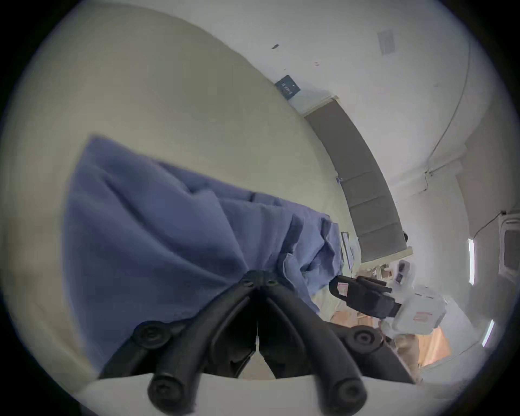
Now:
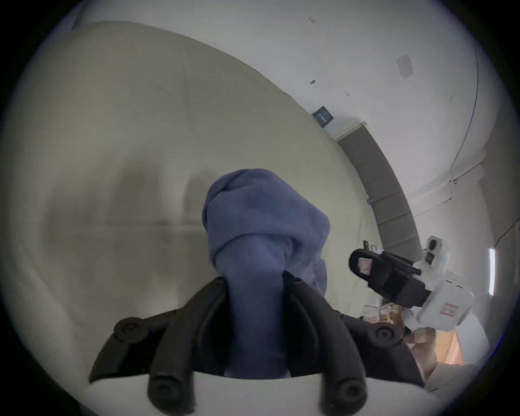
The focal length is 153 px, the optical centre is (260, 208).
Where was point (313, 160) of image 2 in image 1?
[244, 102]
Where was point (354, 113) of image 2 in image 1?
[324, 87]
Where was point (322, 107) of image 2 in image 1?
[287, 76]
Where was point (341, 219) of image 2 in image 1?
[284, 184]
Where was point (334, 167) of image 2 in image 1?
[287, 127]
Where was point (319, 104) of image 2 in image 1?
[283, 72]
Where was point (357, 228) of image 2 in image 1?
[318, 205]
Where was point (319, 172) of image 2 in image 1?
[252, 116]
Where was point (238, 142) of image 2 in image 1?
out of view
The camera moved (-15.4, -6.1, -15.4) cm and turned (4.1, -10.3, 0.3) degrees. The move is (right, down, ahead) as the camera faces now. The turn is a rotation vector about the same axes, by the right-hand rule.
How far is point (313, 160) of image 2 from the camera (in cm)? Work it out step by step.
In image 1: (244, 102)
Lens distortion: too large to triangulate
Depth: about 46.1 cm
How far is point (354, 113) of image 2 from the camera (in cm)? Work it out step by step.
In image 1: (324, 87)
Lens distortion: too large to triangulate
Depth: about 97.3 cm
